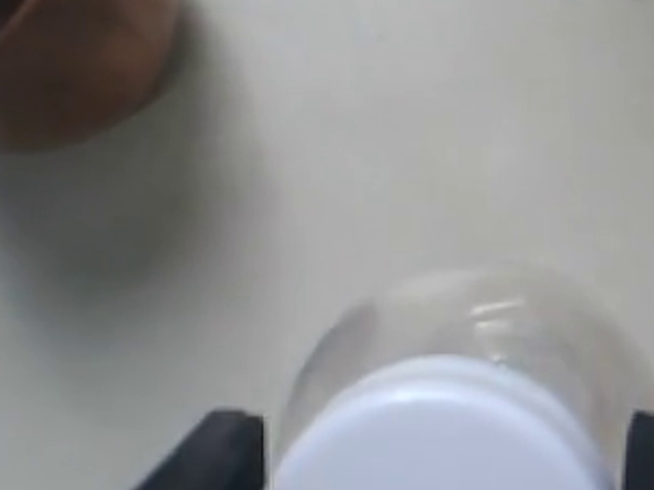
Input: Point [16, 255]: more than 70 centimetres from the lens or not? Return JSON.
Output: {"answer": false}
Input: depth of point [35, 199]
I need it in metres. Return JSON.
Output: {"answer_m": 0.295}
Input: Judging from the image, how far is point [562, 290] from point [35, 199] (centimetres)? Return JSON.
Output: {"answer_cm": 14.1}
